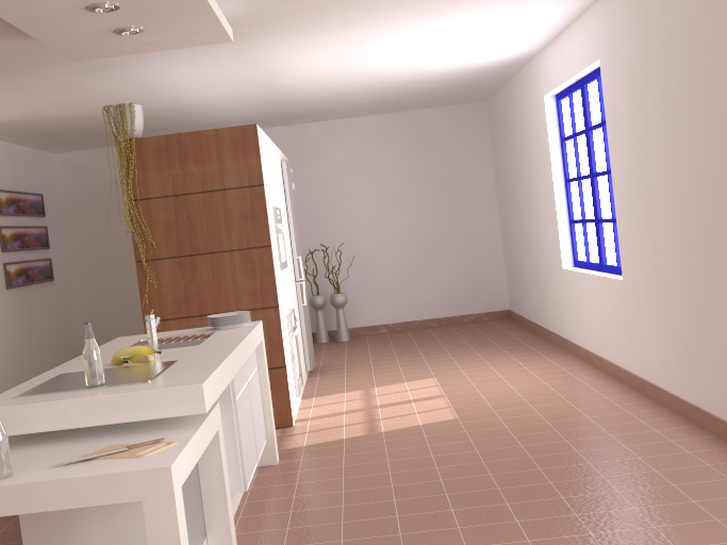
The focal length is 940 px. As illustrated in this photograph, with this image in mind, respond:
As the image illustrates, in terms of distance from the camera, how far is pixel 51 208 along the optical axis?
10440 mm

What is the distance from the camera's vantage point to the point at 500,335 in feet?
31.2

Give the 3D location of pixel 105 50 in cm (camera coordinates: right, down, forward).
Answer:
(-138, -119, 503)

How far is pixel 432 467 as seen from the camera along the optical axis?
4.80 meters

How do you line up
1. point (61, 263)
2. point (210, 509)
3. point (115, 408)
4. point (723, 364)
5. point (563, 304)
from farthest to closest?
point (61, 263) → point (563, 304) → point (723, 364) → point (210, 509) → point (115, 408)

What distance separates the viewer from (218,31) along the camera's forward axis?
491 centimetres

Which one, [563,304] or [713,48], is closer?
[713,48]

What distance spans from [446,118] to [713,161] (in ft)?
21.3

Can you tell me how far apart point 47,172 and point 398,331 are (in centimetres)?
435

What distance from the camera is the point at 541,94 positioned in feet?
26.0

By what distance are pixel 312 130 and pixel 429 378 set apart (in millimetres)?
4279

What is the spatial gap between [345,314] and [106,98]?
14.3 ft

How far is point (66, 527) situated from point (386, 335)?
7.55m

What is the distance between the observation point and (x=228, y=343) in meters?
4.32

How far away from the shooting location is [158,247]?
6.13 m

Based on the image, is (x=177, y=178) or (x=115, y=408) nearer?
(x=115, y=408)

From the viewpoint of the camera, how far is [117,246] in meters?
10.8

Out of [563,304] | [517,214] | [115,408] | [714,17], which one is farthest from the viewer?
[517,214]

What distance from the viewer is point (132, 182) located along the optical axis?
611 centimetres

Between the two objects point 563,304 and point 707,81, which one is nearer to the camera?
point 707,81

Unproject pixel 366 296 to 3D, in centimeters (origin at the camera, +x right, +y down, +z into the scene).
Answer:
(3, 28, 1090)

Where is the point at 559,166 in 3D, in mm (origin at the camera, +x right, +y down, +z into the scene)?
(1619, -877, 7874)

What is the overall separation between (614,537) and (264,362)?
7.46 ft
